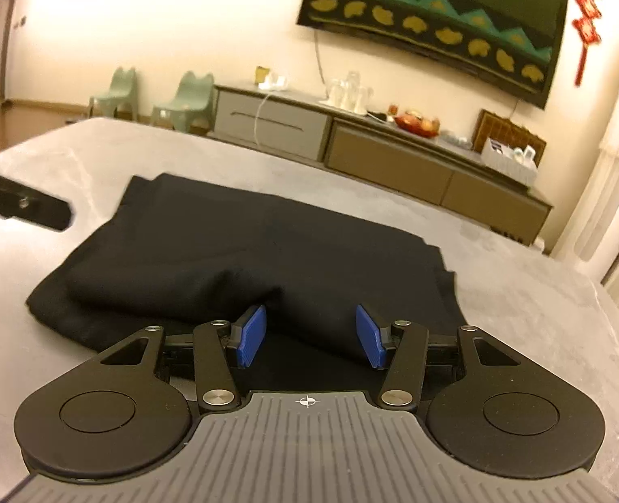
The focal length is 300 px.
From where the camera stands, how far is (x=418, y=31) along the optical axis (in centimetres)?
110.9

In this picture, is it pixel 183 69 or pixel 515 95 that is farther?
pixel 183 69

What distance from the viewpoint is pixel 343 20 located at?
1184 mm

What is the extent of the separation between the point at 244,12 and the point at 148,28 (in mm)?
820

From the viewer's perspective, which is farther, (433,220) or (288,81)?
(288,81)

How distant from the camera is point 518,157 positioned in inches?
41.96

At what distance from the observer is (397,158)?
1.234 metres

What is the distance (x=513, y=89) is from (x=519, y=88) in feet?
0.105

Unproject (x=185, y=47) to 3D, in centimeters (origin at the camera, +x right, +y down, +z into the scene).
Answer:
(-82.1, -133.5, 154.2)

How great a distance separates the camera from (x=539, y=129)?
3.957 ft

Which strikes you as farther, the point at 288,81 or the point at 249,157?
the point at 288,81

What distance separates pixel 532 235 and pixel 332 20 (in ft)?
4.768

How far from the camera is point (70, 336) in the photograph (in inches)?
5.49

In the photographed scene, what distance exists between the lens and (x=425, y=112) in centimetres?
139.1

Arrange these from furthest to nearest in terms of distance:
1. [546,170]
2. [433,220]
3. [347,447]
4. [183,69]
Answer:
[183,69], [546,170], [433,220], [347,447]

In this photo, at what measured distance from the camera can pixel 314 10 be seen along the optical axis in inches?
46.96

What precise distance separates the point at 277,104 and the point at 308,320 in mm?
1345

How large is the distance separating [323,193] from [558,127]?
1665 mm

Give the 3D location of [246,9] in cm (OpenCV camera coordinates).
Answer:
(-37.3, -142.1, 133.8)

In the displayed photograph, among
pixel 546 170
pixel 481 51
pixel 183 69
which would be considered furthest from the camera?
pixel 183 69

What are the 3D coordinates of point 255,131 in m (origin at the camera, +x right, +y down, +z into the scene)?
(-0.264, -0.584, 1.379)

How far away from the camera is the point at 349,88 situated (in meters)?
1.257

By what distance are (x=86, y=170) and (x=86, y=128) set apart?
259mm
